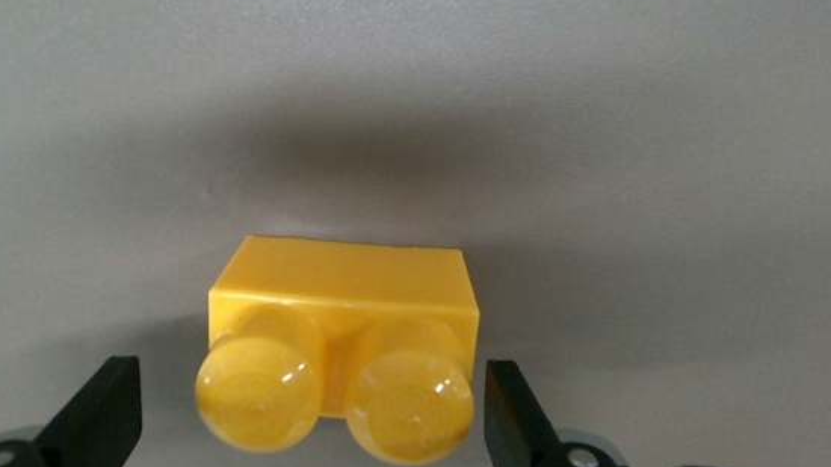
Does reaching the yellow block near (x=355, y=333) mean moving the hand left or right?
The yellow block near (x=355, y=333)? right.
